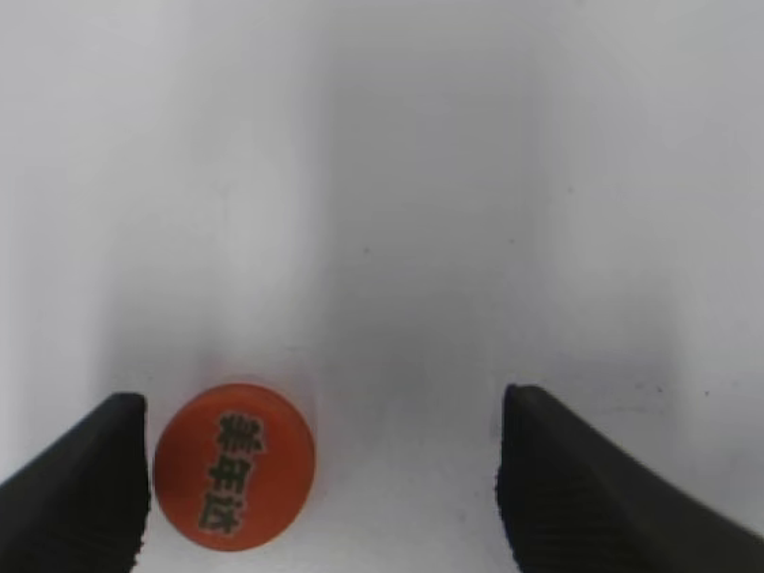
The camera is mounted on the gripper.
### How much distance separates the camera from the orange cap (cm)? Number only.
11

